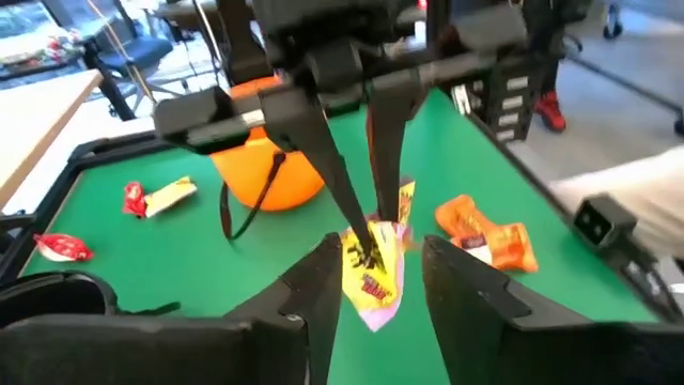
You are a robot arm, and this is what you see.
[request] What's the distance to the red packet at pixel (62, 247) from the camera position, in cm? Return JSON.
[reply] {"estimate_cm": 48.1}
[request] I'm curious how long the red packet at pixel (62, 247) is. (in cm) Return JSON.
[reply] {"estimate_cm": 7.6}
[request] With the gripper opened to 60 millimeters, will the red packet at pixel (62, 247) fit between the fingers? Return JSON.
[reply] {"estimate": true}
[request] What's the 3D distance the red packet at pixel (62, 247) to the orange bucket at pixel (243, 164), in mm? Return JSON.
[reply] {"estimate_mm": 303}
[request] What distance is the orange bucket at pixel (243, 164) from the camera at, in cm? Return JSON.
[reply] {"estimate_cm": 41.6}
